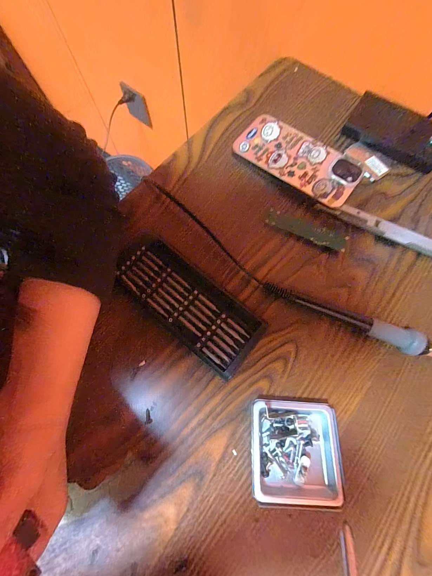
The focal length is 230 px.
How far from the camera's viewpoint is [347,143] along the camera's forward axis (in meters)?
0.273

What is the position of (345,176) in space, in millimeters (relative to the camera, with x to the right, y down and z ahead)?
(141, -121, 249)

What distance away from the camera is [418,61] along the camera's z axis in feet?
1.333

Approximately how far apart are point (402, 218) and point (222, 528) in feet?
1.139

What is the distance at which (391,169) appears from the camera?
26.3 cm

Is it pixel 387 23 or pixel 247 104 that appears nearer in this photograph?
pixel 247 104

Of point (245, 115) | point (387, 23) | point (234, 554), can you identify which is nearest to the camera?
point (234, 554)

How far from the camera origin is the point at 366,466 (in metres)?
0.194

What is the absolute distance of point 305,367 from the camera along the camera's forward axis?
0.215 m

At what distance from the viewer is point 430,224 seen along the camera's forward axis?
254 mm

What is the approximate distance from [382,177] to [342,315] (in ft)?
0.573

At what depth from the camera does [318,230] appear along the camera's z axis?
243 mm

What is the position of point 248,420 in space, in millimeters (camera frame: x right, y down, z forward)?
(29, 118, 203)

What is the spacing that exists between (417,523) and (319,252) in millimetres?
240

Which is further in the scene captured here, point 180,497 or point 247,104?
point 247,104

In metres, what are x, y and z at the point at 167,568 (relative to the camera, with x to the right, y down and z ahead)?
(-0.037, 0.215, 0.175)

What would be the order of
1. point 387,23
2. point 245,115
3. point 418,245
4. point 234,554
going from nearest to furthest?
point 234,554, point 418,245, point 245,115, point 387,23

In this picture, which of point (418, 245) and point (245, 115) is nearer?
point (418, 245)

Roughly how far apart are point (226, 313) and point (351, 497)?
18.0 cm

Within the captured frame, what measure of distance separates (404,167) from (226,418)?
0.333m

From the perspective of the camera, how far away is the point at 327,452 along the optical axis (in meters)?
0.190

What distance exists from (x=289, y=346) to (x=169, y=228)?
0.559 ft

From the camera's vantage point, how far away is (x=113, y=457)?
0.631 feet
